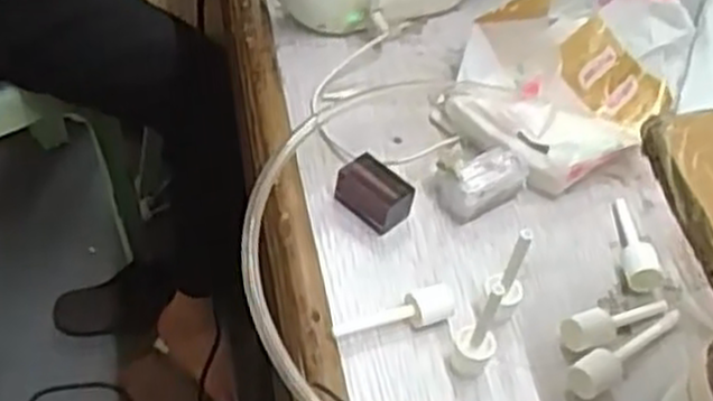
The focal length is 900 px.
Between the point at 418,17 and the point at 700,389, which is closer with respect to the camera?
the point at 700,389

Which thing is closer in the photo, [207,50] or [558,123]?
[558,123]

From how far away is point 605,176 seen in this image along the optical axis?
55.9 cm

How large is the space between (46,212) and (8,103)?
0.501m

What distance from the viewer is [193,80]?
86.7 cm

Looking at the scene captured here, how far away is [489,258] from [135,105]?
20.52 inches

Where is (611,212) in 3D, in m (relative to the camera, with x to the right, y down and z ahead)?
(0.146, 0.007, 0.530)

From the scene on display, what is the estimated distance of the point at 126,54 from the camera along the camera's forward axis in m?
0.869

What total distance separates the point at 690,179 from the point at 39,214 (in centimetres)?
121.8

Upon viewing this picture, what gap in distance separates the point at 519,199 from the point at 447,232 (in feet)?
0.175

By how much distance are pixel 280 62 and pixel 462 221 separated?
0.167 meters

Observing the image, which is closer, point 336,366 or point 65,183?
point 336,366

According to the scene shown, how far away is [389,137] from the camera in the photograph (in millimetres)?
560

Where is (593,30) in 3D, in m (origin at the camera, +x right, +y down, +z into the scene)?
(0.141, -0.101, 0.552)

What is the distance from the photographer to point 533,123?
51.4 centimetres

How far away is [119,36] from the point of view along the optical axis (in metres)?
0.891

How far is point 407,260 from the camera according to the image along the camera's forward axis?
496mm

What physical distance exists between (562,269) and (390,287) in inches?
3.75

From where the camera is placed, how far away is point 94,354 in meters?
1.222

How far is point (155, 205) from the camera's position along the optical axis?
4.581ft

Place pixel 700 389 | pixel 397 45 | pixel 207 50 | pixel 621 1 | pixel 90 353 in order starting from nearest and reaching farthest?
pixel 700 389, pixel 621 1, pixel 397 45, pixel 207 50, pixel 90 353

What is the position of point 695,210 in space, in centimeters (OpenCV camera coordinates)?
(12.6, 0.4, 34.6)

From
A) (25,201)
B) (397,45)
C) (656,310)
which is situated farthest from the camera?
(25,201)
